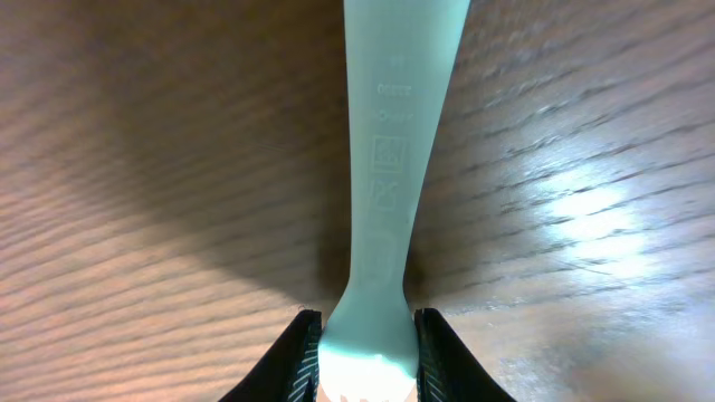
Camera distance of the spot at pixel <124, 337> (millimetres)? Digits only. 127
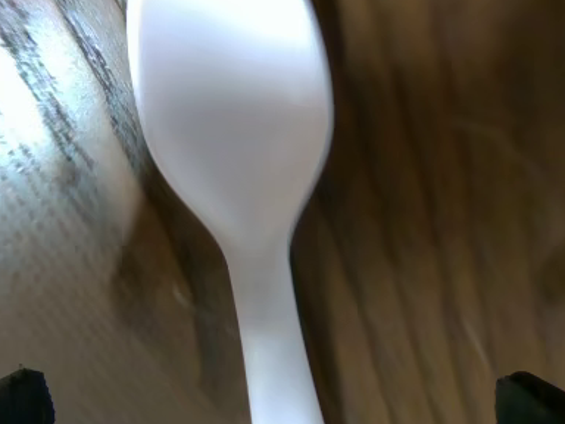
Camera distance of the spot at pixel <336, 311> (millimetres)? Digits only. 117
